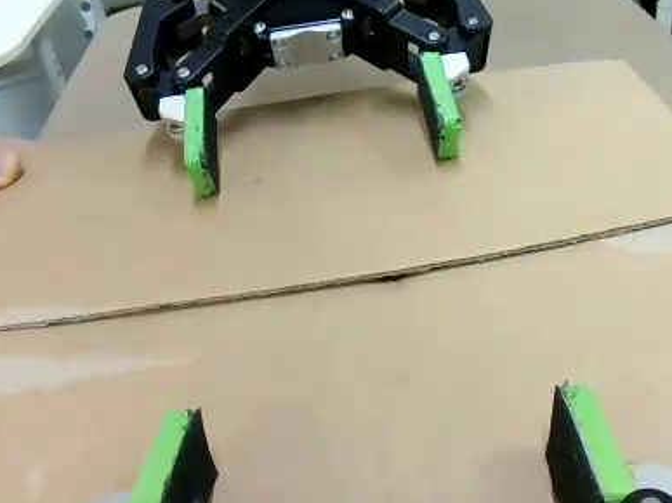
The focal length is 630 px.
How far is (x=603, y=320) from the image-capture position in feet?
0.54

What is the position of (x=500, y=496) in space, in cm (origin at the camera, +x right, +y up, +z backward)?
(3.7, -5.5, -13.1)

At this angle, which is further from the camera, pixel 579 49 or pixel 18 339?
pixel 579 49

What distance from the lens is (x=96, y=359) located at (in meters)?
0.18

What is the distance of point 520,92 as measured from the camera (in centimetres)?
27.0

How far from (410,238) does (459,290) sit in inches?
1.30

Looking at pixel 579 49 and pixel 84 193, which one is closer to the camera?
pixel 84 193

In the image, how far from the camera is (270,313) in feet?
0.62

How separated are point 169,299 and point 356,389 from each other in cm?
7.4

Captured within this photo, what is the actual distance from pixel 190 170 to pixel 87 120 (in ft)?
1.11

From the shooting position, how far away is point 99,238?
0.741 feet

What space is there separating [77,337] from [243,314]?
56 mm

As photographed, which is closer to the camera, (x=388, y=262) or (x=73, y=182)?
(x=388, y=262)

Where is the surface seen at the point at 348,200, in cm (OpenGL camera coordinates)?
(0.4, 1.8, -22.7)

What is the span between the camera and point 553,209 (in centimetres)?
21.0

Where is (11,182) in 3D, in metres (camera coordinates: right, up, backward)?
(-0.149, 0.030, -0.262)

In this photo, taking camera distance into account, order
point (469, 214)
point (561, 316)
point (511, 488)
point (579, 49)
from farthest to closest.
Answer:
1. point (579, 49)
2. point (469, 214)
3. point (561, 316)
4. point (511, 488)

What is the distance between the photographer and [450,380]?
0.16 m

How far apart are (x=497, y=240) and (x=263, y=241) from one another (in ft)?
0.26

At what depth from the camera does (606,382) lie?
0.490 ft

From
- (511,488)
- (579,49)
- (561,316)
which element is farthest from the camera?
(579,49)

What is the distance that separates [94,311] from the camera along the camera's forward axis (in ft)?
0.65

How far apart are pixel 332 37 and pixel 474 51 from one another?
0.06 m
